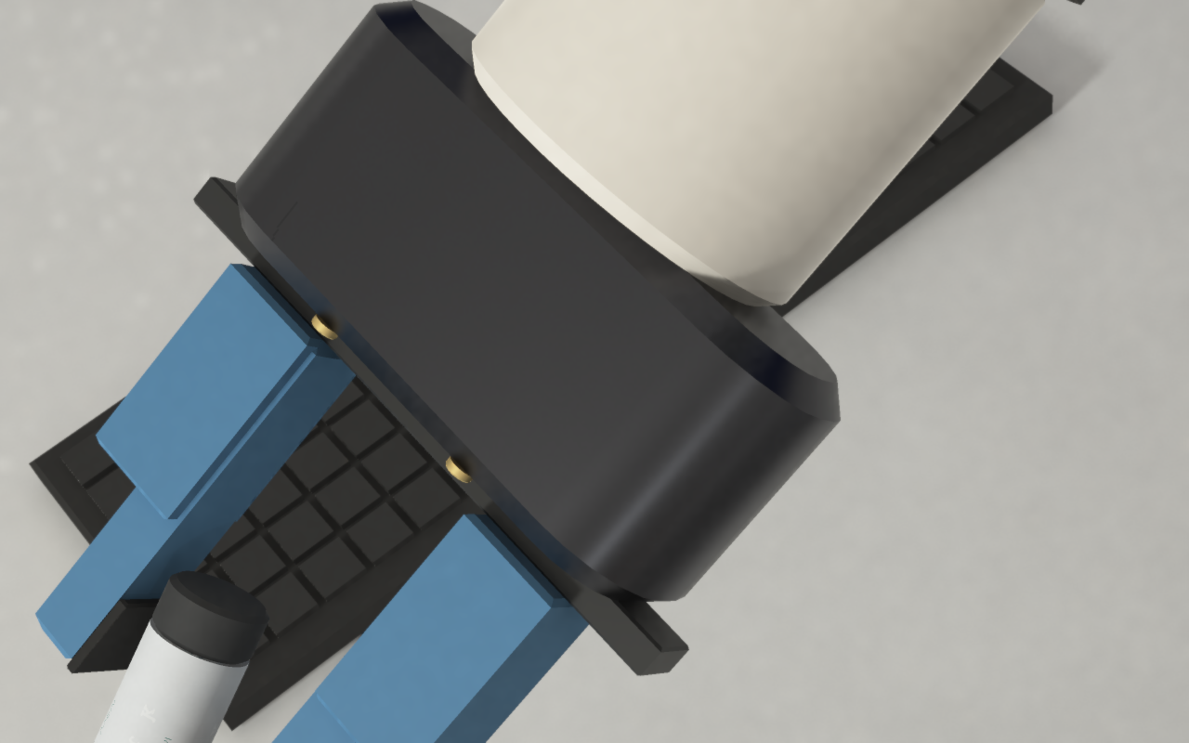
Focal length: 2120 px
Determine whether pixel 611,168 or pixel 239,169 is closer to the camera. pixel 611,168
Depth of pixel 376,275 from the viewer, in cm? 33
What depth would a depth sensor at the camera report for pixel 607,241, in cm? 32
